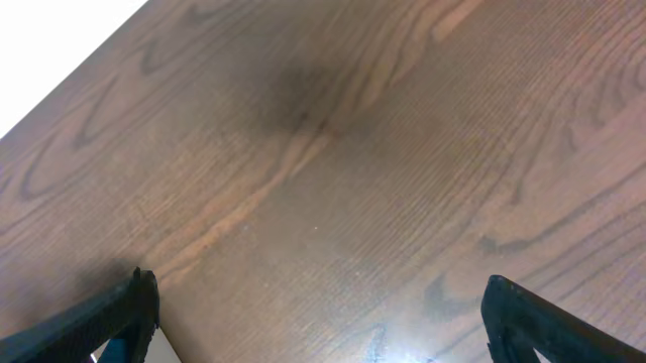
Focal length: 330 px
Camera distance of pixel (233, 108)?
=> From where the picture was taken, pixel (233, 108) is about 40.6 centimetres away.
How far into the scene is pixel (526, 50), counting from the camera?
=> Pixel (526, 50) sits 34.7 centimetres from the camera.
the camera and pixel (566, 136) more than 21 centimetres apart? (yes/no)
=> Yes
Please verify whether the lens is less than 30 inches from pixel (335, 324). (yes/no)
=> Yes
